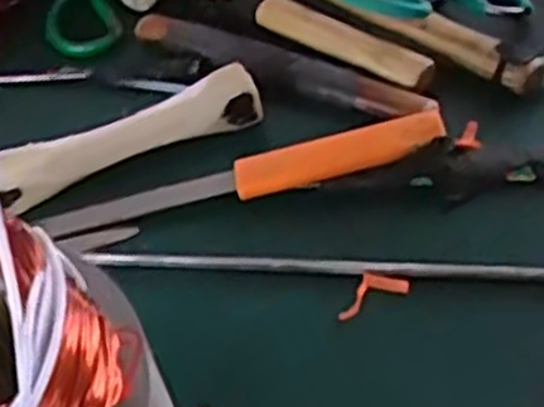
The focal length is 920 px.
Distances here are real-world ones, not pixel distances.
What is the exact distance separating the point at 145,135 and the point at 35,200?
0.249ft

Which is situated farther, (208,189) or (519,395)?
(208,189)

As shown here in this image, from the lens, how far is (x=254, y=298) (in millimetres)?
471

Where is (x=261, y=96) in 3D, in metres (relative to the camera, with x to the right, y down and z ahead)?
(-0.006, -0.066, 0.572)

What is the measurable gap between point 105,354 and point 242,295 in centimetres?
21.2

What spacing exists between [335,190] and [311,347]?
0.332ft

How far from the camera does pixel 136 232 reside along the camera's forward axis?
0.524 m

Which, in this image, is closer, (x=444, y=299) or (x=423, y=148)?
(x=444, y=299)

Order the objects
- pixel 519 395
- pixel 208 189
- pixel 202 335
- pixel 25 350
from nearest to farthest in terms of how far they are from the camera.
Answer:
pixel 25 350 < pixel 519 395 < pixel 202 335 < pixel 208 189

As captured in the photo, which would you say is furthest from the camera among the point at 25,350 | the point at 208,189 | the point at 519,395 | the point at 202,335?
the point at 208,189

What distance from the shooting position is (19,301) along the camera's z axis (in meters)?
0.250

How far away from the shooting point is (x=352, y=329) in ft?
1.478

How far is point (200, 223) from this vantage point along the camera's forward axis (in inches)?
20.56

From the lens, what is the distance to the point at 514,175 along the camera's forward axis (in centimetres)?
50.3

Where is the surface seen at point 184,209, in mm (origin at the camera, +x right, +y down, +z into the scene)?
(-50, 4, 530)

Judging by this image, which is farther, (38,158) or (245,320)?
(38,158)

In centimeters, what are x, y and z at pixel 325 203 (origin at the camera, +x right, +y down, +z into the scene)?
(2.9, 0.0, 51.1)

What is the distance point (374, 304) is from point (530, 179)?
0.385ft

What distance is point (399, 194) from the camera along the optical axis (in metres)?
0.508

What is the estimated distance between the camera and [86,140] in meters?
0.554

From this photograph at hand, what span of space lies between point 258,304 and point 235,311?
0.012 meters

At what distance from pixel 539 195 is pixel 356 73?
0.486ft

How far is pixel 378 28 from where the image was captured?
608mm
